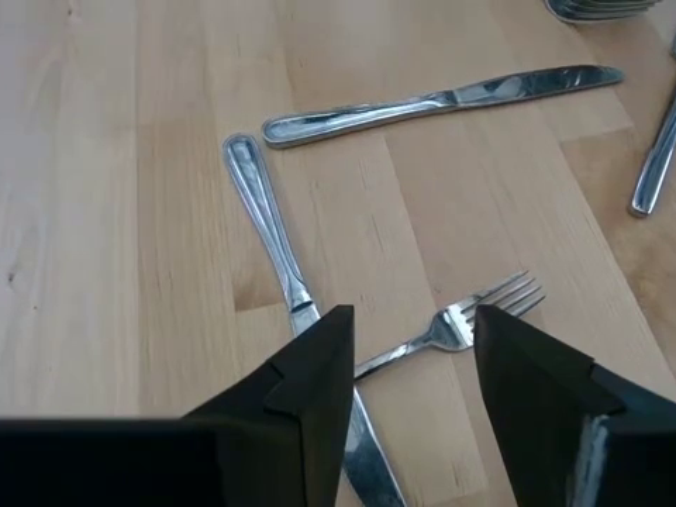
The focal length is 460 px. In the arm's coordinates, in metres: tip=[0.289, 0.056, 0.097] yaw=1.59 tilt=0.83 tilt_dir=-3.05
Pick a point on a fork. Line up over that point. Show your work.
Fork: pixel (461, 323)
Spot straight below the gripper: (415, 398)
Offset right in the image ≈ 0.023 m
Offset up in the image ≈ 0.034 m
Image right, in the arm's axes = (cos(yaw), sin(yaw)) = (cos(1.59), sin(1.59)) = (-0.019, 1.000)
Image up, in the arm's axes = (-sin(yaw), cos(yaw)) = (-1.000, -0.019)
Move = offset right * image right + offset up * image up = 0.023 * (-0.019, 1.000) + 0.034 * (-1.000, -0.019) = (-0.034, 0.022) m
Target = tip + move = (0.289, 0.056) + (-0.034, 0.022) = (0.255, 0.078) m
Distance to move = sqrt((-0.034)^2 + 0.022^2) = 0.040 m
Lined up to begin with (within 0.02 m)? 0.040 >= 0.02, so no
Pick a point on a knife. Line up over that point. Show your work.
Knife: pixel (275, 233)
Spot straight below the gripper: (415, 398)
Offset right in the image ≈ -0.068 m
Offset up in the image ≈ 0.081 m
Image right, in the arm's axes = (cos(yaw), sin(yaw)) = (cos(1.59), sin(1.59)) = (-0.019, 1.000)
Image up, in the arm's axes = (-sin(yaw), cos(yaw)) = (-1.000, -0.019)
Move = offset right * image right + offset up * image up = -0.068 * (-0.019, 1.000) + 0.081 * (-1.000, -0.019) = (-0.080, -0.070) m
Target = tip + move = (0.289, 0.056) + (-0.080, -0.070) = (0.209, -0.014) m
Distance to move = sqrt((-0.080)^2 + (-0.070)^2) = 0.106 m
Lined up to begin with (within 0.02 m)? 0.106 >= 0.02, so no
